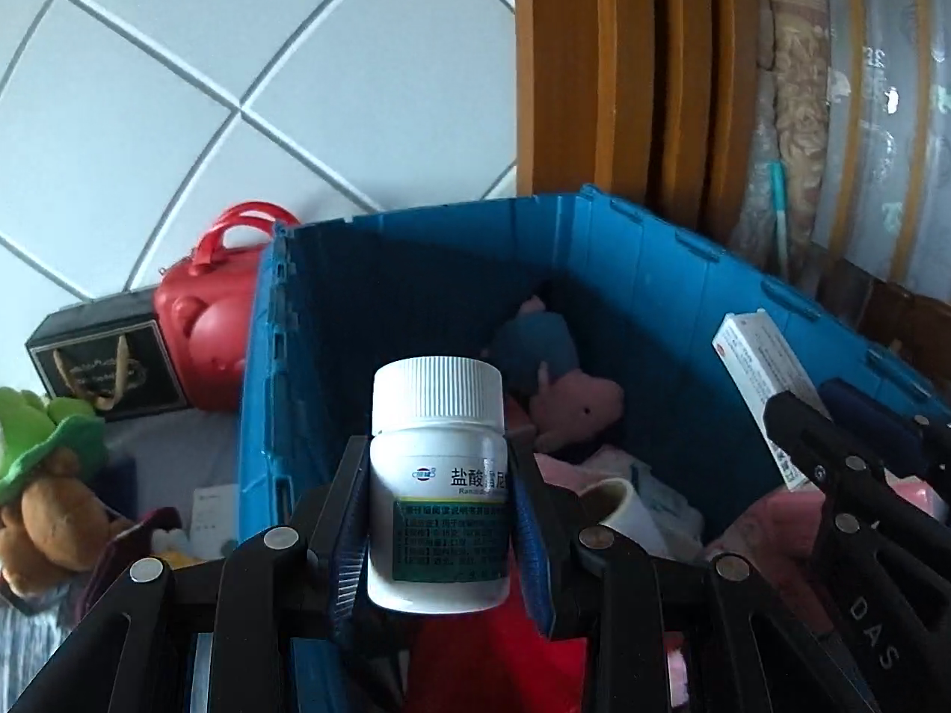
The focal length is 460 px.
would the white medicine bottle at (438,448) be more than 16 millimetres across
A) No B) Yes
B) Yes
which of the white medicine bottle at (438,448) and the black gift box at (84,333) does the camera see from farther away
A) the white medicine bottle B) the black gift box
B) the black gift box
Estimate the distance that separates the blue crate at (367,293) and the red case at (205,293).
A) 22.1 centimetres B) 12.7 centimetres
A) 22.1 centimetres
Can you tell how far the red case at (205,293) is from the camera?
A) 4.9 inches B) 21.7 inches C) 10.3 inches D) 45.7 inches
B) 21.7 inches
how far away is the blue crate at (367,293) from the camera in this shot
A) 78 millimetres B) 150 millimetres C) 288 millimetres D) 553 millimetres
D) 553 millimetres
